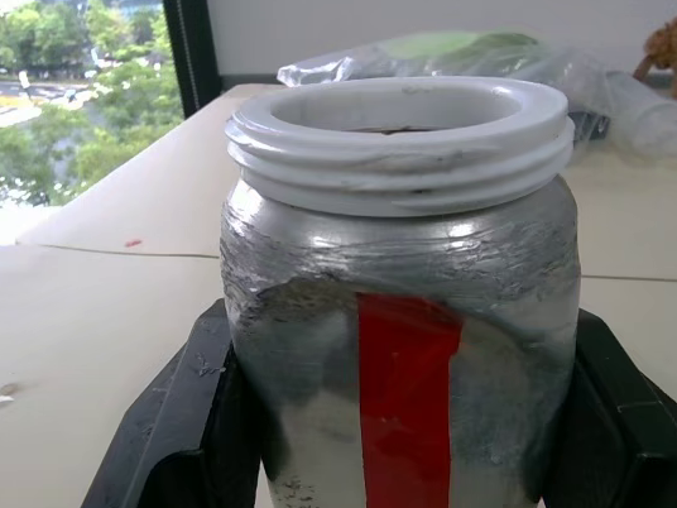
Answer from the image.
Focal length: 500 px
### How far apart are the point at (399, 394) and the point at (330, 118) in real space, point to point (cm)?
4.5 cm

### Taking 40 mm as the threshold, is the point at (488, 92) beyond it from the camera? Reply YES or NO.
YES

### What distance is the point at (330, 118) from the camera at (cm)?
8.0 cm

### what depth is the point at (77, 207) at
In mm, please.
316 mm

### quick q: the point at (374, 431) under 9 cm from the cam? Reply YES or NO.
YES

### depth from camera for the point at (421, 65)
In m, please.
0.399 m

